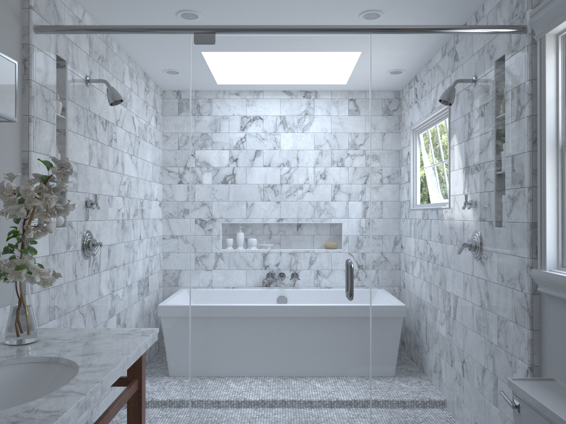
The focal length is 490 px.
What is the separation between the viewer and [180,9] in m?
2.81

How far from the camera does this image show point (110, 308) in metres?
5.11

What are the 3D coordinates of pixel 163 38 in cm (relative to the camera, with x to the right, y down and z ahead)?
(-159, -231, 654)

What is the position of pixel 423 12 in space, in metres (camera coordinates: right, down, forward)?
(0.82, -1.16, 2.85)

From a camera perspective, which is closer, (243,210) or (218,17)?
(218,17)

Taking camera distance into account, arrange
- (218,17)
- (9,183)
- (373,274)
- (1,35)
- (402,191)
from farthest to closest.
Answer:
(402,191), (373,274), (218,17), (1,35), (9,183)

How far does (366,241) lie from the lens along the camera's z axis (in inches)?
253

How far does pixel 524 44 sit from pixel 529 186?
14.4 feet

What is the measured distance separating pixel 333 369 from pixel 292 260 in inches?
61.6

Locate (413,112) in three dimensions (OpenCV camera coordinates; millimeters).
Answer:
(1845, -1401, 6919)

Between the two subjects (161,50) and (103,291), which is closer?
(103,291)

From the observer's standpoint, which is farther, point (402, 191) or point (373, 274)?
point (402, 191)

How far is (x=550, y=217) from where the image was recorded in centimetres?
211

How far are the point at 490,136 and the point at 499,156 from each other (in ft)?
0.92

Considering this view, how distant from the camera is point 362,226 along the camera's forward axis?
21.4 feet

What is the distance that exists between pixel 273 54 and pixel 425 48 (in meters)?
2.21

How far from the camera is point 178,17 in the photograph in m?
2.90

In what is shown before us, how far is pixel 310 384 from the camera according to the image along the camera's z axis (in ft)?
16.2

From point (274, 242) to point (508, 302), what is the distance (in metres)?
2.91

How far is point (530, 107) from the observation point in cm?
222

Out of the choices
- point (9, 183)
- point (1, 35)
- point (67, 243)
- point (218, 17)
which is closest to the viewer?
point (9, 183)

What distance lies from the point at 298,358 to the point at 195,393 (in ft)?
3.58

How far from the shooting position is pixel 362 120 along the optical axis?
7.19 meters
